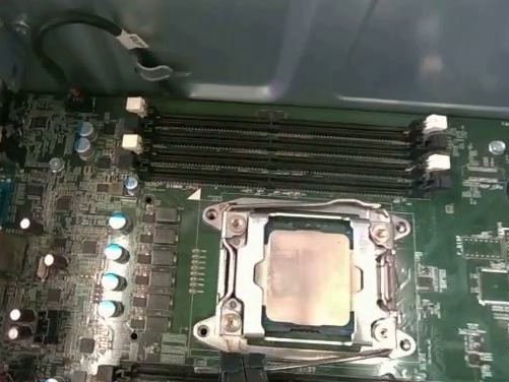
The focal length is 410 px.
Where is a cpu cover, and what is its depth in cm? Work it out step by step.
Pixel: (239, 273)
Opposite edges: (219, 279), (397, 281)
Size in pixels = sqrt((397 - 219)^2 + (281 - 279)^2) = 178 px
Actual size ≈ 8.3 cm
Depth = focal length * actual size / size in pixels = 410 * 8.3 / 178 = 19.1 cm
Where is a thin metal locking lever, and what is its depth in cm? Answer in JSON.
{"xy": [356, 357], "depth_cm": 18.3}
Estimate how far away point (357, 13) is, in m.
0.151
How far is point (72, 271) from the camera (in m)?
0.195
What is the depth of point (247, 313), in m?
0.183
